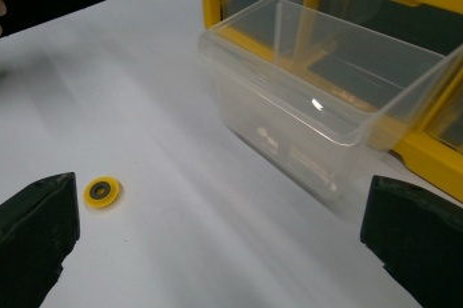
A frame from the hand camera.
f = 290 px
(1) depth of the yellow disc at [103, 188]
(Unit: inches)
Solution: The depth is 9.7 in.
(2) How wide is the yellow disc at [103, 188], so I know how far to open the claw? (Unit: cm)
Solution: It's about 3.0 cm across.
